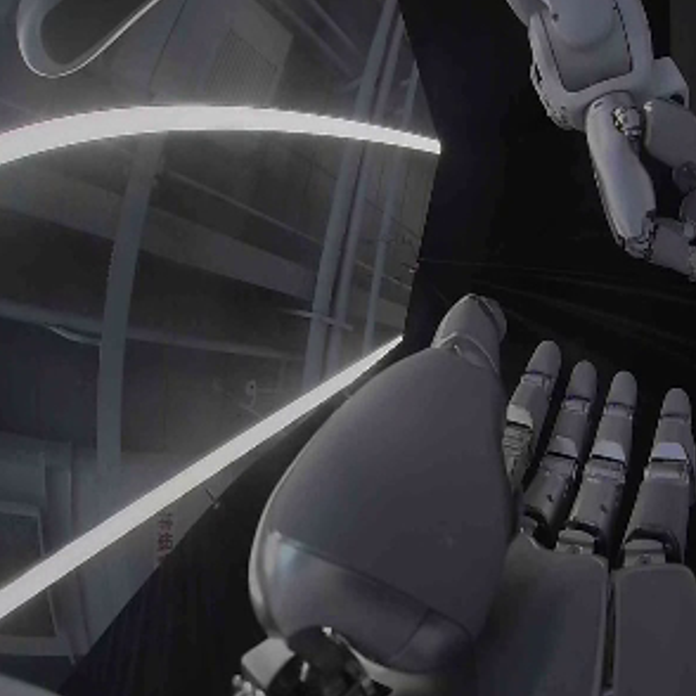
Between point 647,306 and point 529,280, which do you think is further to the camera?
point 529,280

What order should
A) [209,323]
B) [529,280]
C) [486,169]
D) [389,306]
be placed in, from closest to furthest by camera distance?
[529,280] < [486,169] < [209,323] < [389,306]

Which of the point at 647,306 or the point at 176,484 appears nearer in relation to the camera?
the point at 647,306

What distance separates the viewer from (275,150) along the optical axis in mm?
2299

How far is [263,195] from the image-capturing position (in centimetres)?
230.7

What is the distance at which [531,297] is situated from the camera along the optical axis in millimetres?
1019

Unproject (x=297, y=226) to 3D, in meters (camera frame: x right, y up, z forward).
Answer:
(-0.419, 0.752, 2.466)

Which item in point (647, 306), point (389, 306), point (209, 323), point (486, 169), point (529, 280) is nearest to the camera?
point (647, 306)

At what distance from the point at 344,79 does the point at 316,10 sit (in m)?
0.565

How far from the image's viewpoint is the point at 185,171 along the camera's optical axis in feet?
6.588

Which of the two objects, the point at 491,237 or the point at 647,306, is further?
the point at 491,237

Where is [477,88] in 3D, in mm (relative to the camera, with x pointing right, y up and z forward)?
(547, 987, 1218)

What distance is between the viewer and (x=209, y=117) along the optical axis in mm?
1334

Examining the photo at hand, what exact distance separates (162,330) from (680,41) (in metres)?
2.625

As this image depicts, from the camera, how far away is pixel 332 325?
2.447m

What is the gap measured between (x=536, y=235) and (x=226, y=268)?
1.912 metres

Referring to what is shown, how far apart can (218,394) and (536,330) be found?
2.229 metres

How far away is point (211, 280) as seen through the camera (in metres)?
2.220

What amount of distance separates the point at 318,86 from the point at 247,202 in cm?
98.3

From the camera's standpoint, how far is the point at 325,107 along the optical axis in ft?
7.881

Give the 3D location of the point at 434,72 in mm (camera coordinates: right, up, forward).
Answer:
(357, 1083, 1296)

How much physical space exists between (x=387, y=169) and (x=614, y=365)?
2538 millimetres

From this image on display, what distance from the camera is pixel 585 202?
94.5 centimetres
